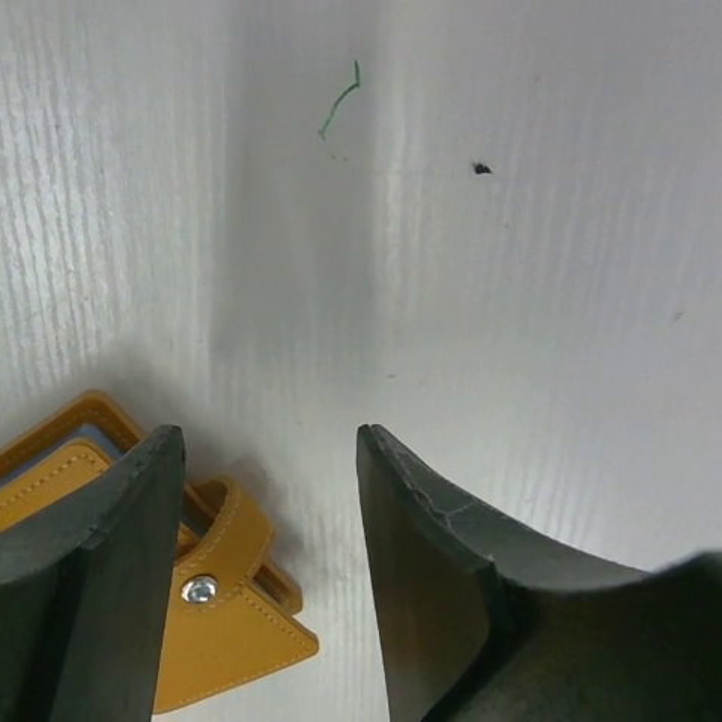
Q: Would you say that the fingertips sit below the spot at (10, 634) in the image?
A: No.
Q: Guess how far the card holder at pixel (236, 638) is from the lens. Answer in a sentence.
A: Its depth is about 189 mm.
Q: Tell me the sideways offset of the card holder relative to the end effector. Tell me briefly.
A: About 9 mm left.
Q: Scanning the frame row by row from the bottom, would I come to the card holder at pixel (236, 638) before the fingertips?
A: Yes.
